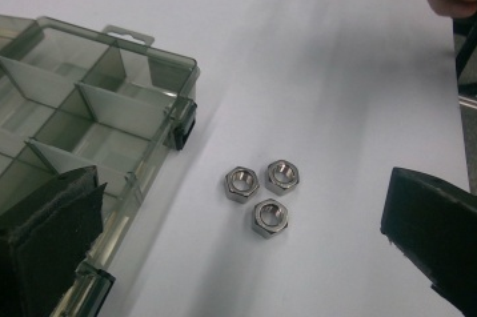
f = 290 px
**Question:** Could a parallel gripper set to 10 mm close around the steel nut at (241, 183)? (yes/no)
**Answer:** No.

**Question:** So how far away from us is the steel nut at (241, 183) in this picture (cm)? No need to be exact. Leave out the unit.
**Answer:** 20

